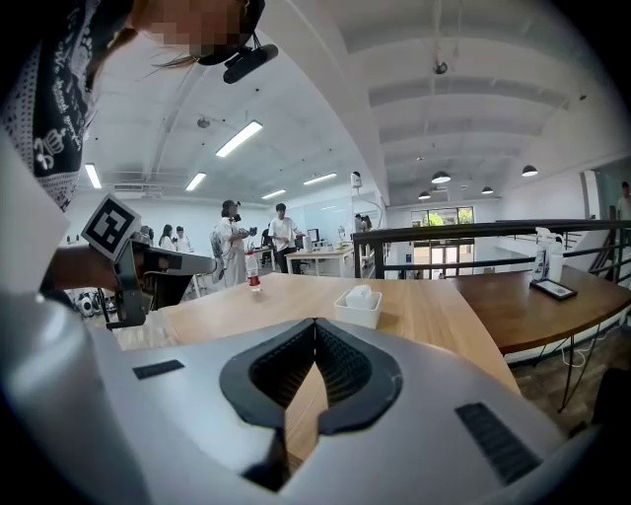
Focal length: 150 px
Where along the depth axis is pixel (265, 255), counting from the camera?
Answer:
~496.9 centimetres
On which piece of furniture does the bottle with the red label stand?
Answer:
The light wooden table
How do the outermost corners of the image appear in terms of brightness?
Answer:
Dark, with heavy vignetting
what is distance of pixel (415, 239) to the camera
Answer:
~78.8 centimetres
Is pixel (446, 236) more in the foreground than the white rectangular tissue holder @ (360, 304)? (yes/no)
Answer:
no
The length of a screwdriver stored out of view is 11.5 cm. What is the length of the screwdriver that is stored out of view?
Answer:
11.5 cm
Compute the depth of pixel (251, 303) in camera coordinates.
Answer:
~61.6 centimetres
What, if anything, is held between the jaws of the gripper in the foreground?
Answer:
Nothing
